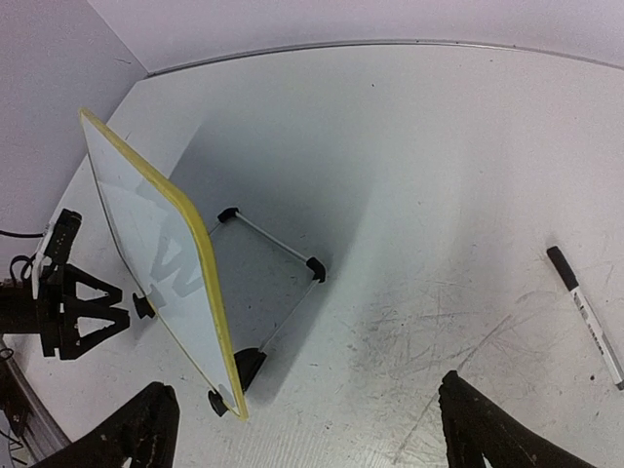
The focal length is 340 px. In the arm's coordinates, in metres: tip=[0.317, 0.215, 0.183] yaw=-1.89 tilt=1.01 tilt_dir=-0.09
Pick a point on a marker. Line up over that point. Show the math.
Marker: pixel (556, 255)
Spot straight below the gripper: (386, 402)
Gap right in the image ≈ 0.166 m
Gap up in the image ≈ 0.097 m
Image right, in the arm's axes = (cos(yaw), sin(yaw)) = (cos(-1.89), sin(-1.89)) = (-0.314, -0.949)
Image up, in the arm's axes = (-sin(yaw), cos(yaw)) = (0.949, -0.314)
Move = gap right × image right + gap up × image up = 0.166 × (-0.314, -0.949) + 0.097 × (0.949, -0.314) = (0.040, -0.188) m
Target = tip + move = (0.317, 0.215) + (0.040, -0.188) = (0.357, 0.027) m
Length of the move = √(0.040² + (-0.188)²) = 0.192 m
Lined up already (within 0.02 m)? 0.192 ≥ 0.02, so no
